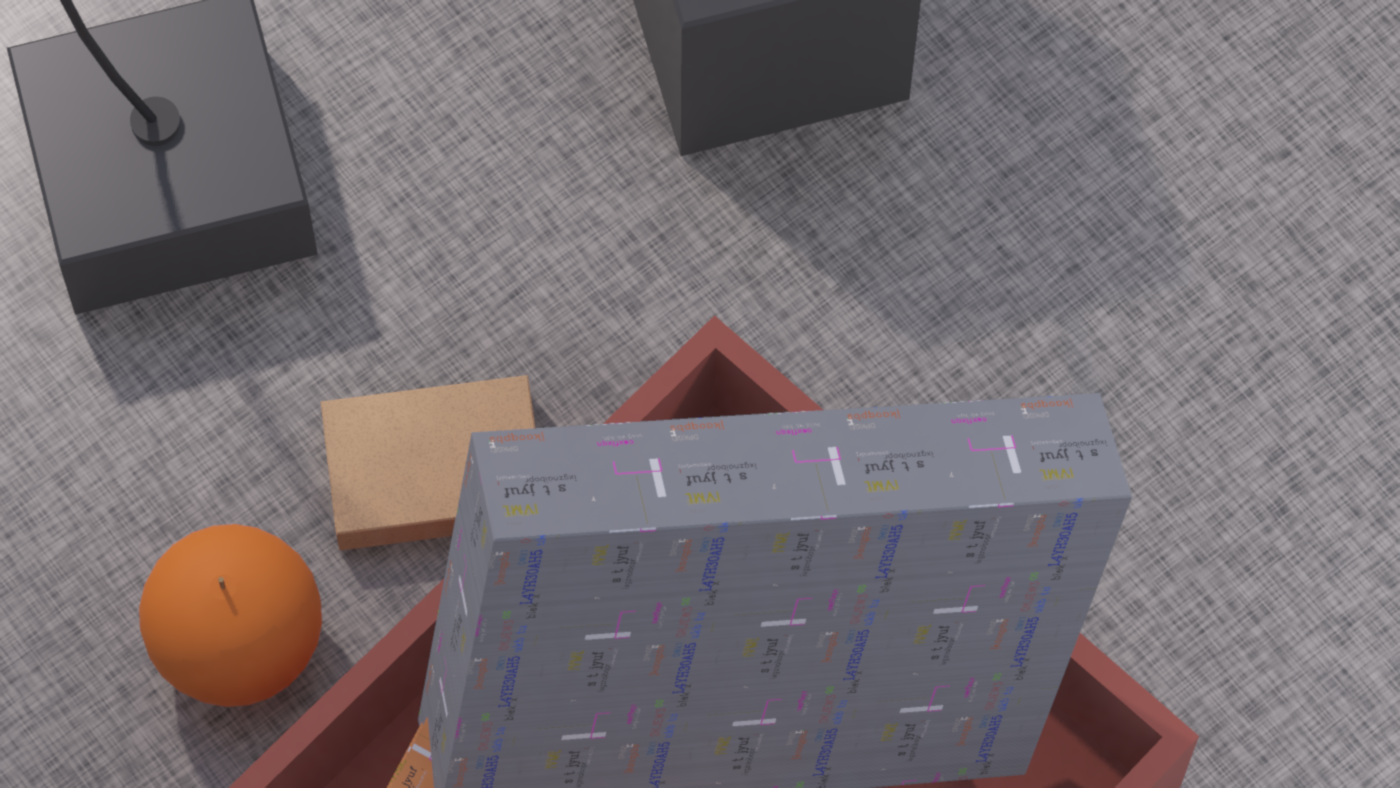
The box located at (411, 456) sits 2.08 m from the camera.
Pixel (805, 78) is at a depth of 2.12 m.
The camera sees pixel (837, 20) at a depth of 2.08 m.
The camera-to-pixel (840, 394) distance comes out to 2.12 m.
